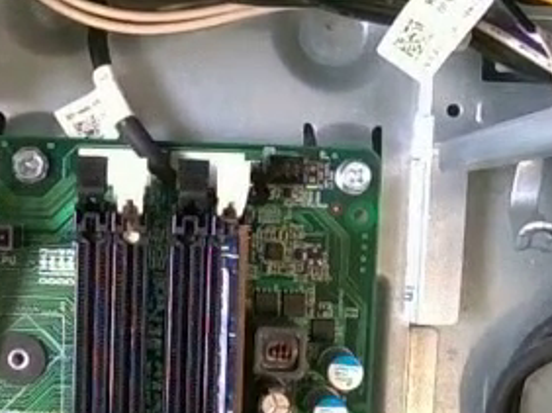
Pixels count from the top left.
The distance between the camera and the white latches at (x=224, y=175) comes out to 16 cm.
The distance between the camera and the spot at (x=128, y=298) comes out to 16 cm.
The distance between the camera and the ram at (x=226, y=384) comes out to 15 cm.
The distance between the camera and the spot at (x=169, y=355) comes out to 16 cm.
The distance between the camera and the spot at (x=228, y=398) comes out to 15 cm.
